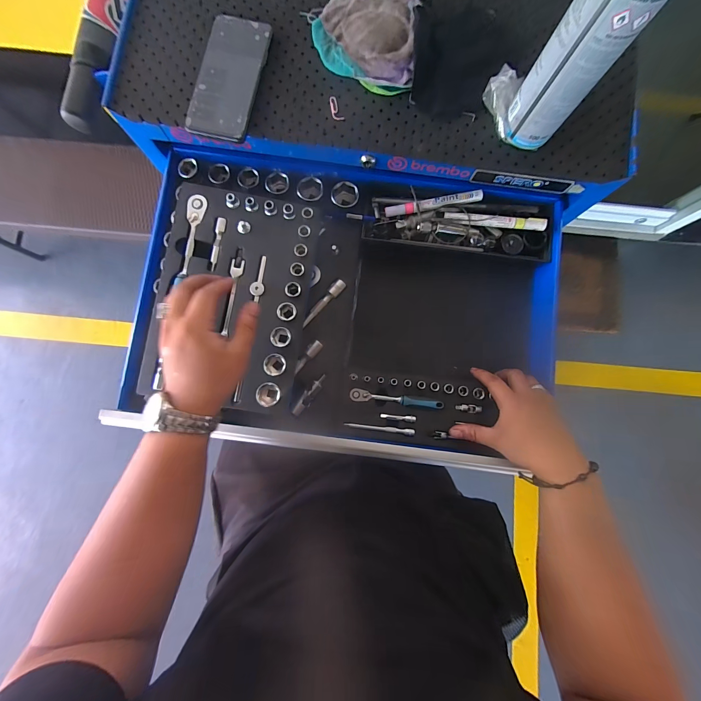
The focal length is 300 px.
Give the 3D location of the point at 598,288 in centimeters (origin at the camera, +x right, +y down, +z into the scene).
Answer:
(109.1, -27.3, 133.1)

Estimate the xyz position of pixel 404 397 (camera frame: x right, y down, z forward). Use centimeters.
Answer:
(7.7, 6.7, 42.9)

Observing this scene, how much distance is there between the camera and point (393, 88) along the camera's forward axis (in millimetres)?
385

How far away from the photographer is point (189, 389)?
29.5 cm

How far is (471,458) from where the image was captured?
40.8 cm

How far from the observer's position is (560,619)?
12.94 inches

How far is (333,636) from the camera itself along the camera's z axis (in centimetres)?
38.2

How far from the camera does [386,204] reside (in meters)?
0.465

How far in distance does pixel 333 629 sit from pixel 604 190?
681 millimetres

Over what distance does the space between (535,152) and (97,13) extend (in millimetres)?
633

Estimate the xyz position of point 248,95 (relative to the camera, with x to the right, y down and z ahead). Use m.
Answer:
(-0.128, -0.320, 0.379)

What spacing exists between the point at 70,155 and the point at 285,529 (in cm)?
136.9

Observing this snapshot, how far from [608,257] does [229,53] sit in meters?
1.630

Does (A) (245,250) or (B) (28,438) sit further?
(B) (28,438)

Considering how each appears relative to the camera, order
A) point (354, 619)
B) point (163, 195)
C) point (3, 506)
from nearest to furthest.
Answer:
point (354, 619), point (163, 195), point (3, 506)

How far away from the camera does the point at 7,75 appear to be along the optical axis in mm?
1174

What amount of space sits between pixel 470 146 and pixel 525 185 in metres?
0.097

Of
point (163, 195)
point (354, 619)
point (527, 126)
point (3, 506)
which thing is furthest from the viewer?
point (3, 506)

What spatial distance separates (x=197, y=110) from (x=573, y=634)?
734 millimetres

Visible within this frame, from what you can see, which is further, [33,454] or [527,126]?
[33,454]

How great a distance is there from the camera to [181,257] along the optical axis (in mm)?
402

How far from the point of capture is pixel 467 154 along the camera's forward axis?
0.386 metres

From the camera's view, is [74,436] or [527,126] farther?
[74,436]
